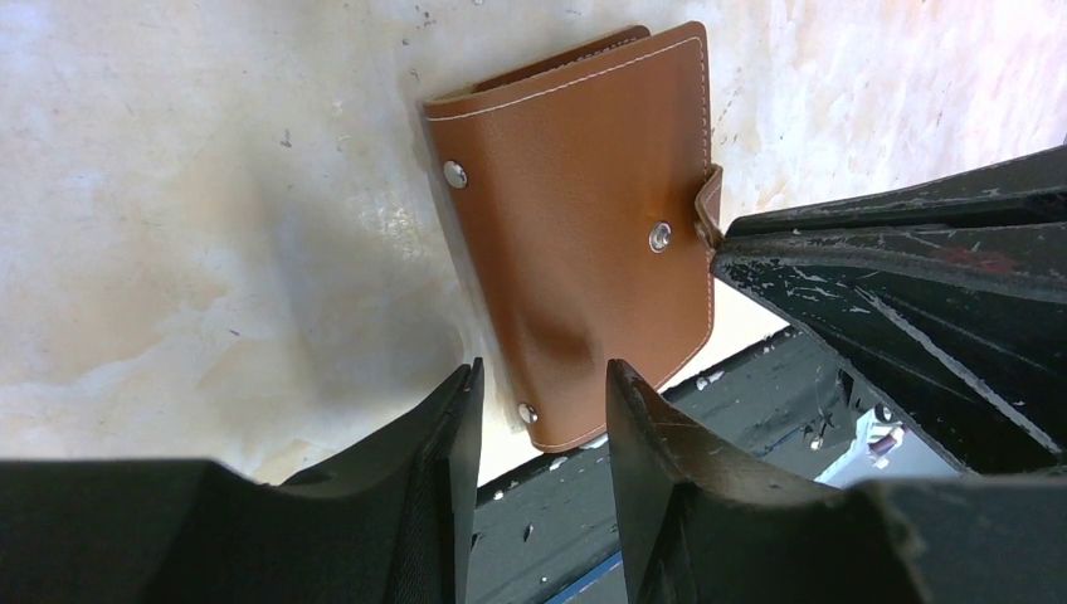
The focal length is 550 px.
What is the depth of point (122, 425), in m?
0.105
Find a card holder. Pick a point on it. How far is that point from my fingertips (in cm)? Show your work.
Where the fingertips would meet: pixel (542, 373), depth ≈ 14.9 cm
Card holder: pixel (571, 141), depth ≈ 12.7 cm
Forward = object depth − fingertip depth = 12.7 − 14.9 = -2.2 cm
Right of the fingertips ≈ 0.7 cm
Down from the fingertips ≈ -5.7 cm
Straight-line distance = √(forward² + right² + down²) = √((-2.2)² + 0.7² + (-5.7)²) = 6.1 cm
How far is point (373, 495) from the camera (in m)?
0.057
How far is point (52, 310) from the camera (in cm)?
9.3
